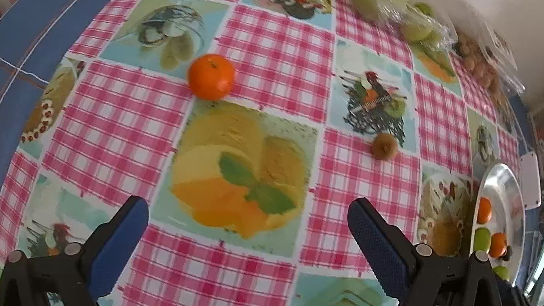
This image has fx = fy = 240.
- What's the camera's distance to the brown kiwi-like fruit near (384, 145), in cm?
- 18.7 centimetres
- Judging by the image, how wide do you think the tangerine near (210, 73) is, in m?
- 0.037 metres
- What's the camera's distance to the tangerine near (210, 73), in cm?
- 18.1 centimetres
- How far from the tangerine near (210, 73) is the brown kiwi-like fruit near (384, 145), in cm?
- 16.0 centimetres
